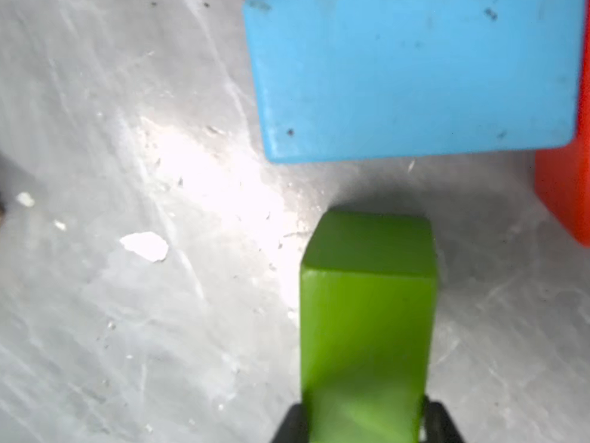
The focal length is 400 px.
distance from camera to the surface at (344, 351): 86 millimeters
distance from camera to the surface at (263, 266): 121 millimeters
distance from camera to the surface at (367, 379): 87 millimeters
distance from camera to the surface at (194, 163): 113 millimeters
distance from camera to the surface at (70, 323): 142 millimeters
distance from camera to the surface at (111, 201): 122 millimeters
